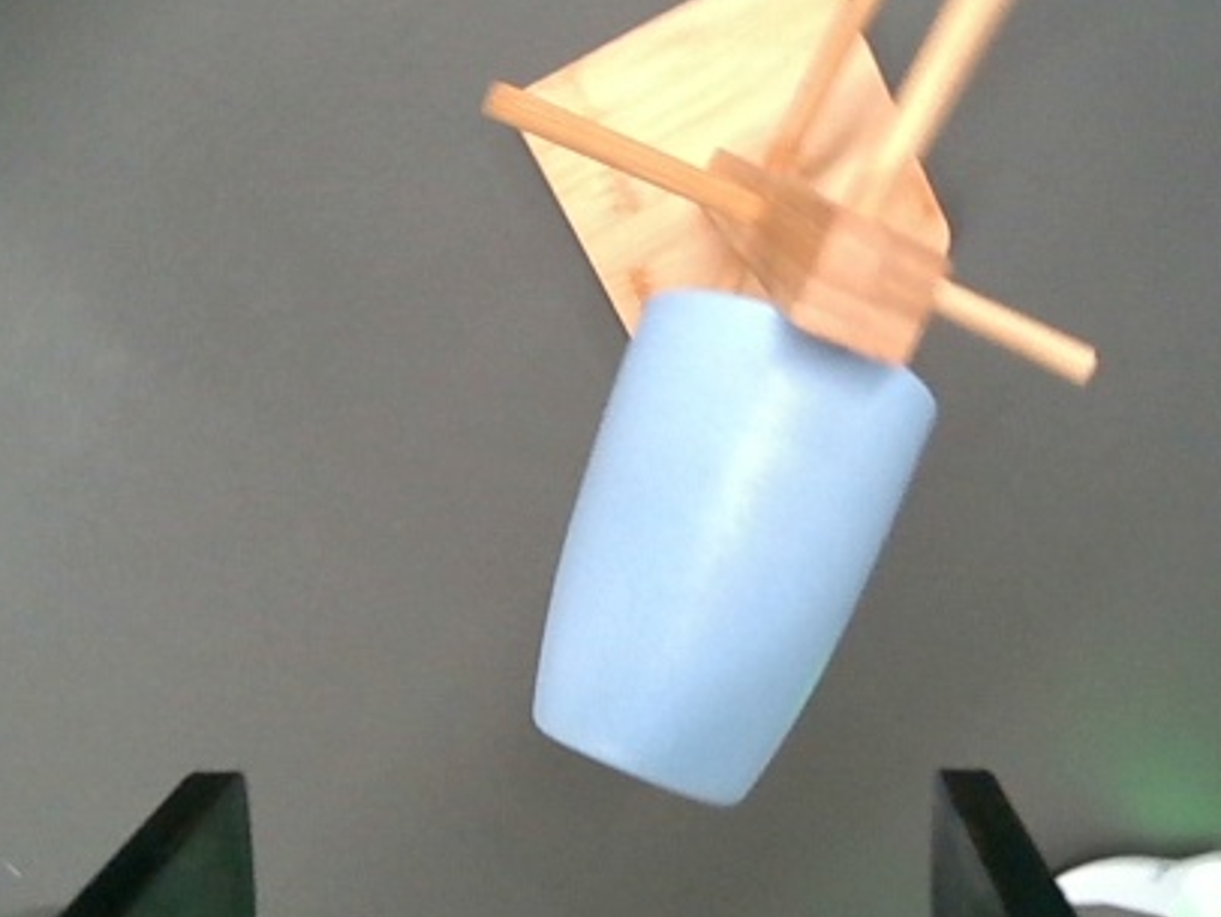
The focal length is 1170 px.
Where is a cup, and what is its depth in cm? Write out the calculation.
Location: (753, 455)
Edge pixels: (582, 491), (854, 603)
Size in the image = √((854 − 582)² + (603 − 491)²) = 294 px
Actual size ≈ 7.0 cm
Depth = focal length × actual size ÷ size in the image = 1170 × 7.0 ÷ 294 = 27.9 cm
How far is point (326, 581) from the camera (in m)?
0.609
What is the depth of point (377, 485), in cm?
59.7
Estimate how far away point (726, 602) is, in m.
0.256
